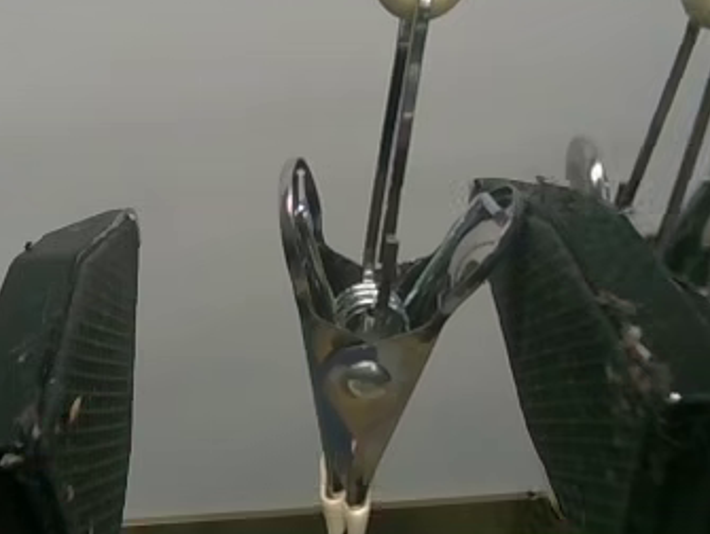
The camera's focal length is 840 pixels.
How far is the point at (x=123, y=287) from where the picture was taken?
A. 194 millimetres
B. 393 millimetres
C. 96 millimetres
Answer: C
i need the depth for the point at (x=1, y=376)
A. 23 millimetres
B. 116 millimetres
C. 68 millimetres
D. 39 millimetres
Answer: C
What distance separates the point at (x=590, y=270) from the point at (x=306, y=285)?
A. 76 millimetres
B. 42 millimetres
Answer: B
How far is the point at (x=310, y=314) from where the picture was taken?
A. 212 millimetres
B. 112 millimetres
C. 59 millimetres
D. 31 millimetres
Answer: B
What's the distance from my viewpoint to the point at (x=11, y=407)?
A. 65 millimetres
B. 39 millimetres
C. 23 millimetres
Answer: A
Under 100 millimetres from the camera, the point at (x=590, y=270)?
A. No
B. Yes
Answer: B
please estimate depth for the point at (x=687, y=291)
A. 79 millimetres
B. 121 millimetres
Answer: A
